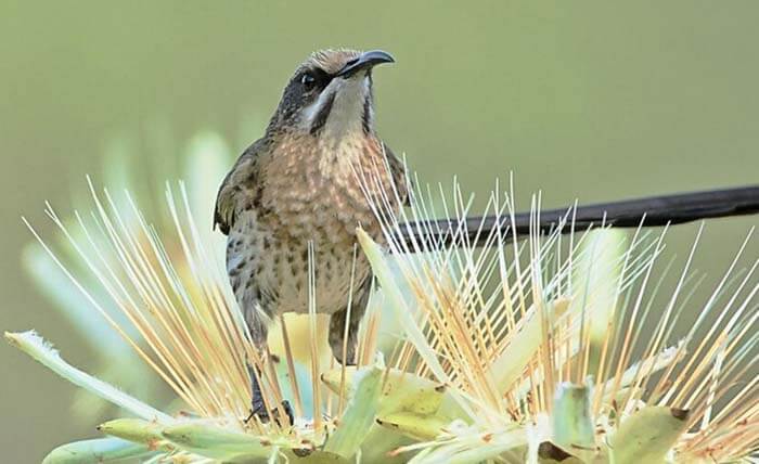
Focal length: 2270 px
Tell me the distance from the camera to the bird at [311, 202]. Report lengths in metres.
Approx. 0.763 m

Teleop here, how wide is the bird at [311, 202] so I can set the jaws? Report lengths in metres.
Approx. 0.064 m

